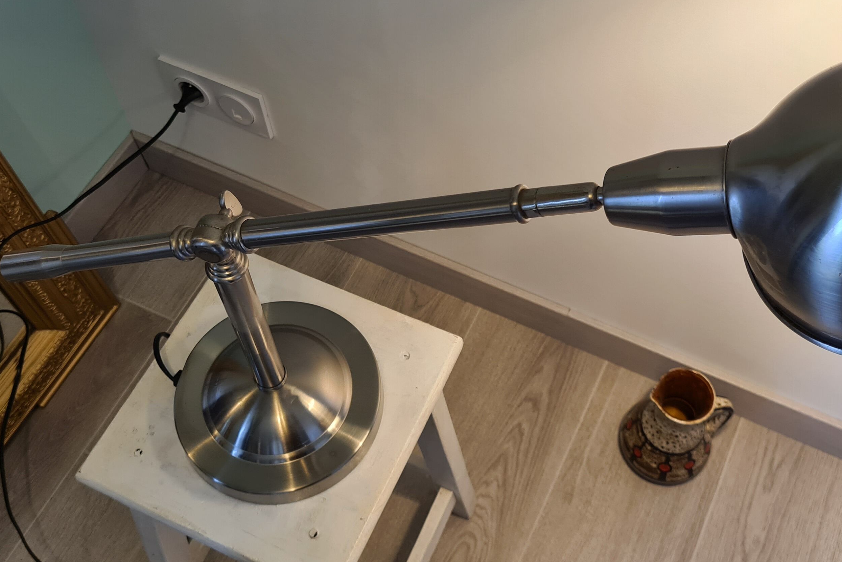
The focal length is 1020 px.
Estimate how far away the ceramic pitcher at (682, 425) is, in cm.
130.9
